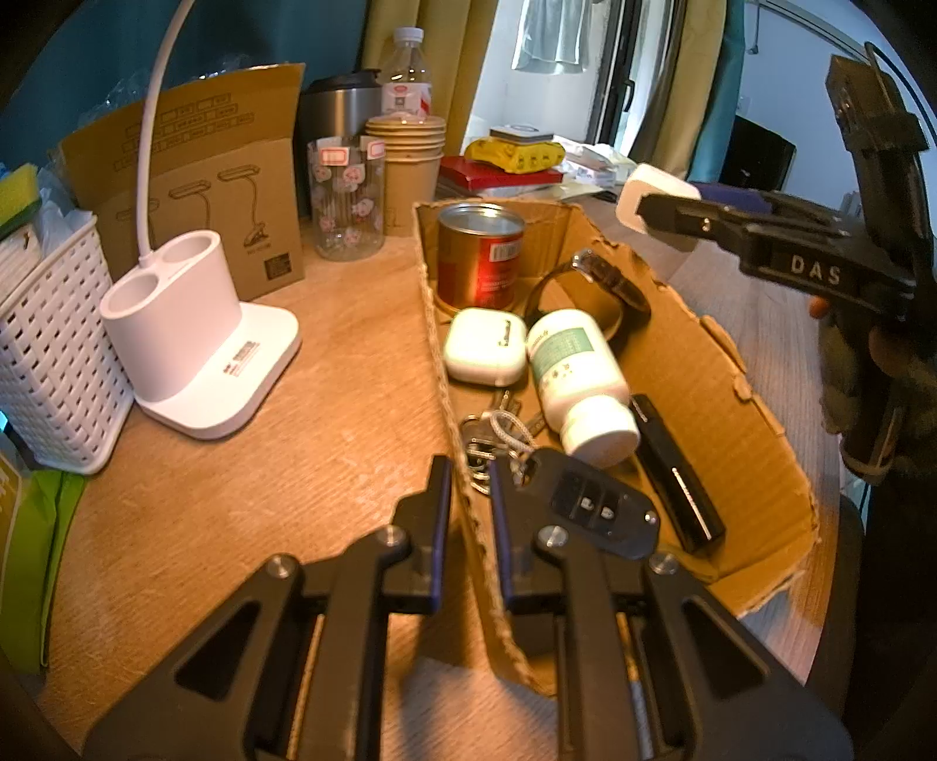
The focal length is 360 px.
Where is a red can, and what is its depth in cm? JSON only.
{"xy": [481, 257], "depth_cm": 19.9}
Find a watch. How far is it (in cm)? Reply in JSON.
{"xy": [609, 281], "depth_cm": 17.5}
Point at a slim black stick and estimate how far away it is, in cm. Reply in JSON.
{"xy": [674, 468], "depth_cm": 14.4}
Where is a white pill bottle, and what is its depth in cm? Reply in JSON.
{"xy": [577, 380], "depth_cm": 15.3}
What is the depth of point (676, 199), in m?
0.132
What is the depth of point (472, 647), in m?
0.108
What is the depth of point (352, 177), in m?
0.234
